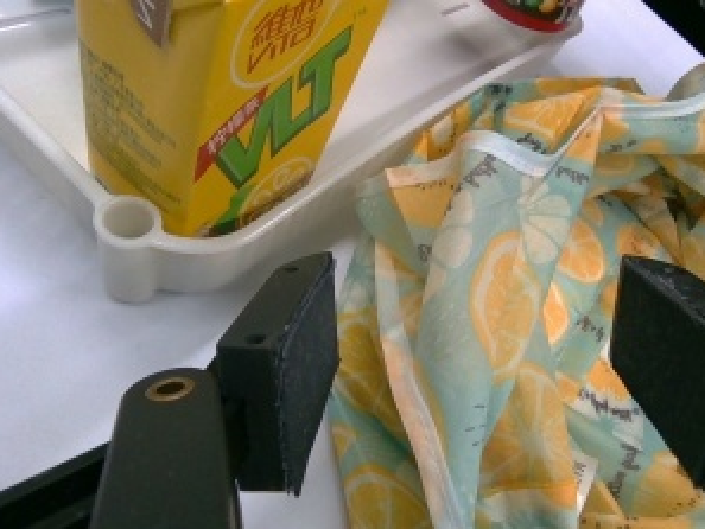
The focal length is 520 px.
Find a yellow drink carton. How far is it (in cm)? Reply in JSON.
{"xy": [219, 77], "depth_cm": 11.2}
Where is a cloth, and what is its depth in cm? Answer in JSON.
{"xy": [511, 468], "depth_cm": 15.4}
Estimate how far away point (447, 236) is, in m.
0.144
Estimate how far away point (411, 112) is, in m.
0.269
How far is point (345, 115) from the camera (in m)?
0.248
